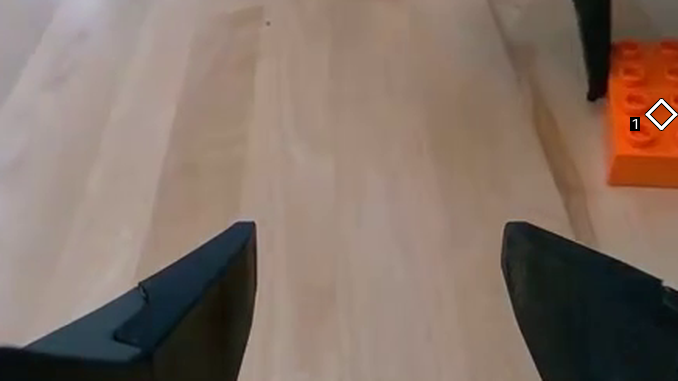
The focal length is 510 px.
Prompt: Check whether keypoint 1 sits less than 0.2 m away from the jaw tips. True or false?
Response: true

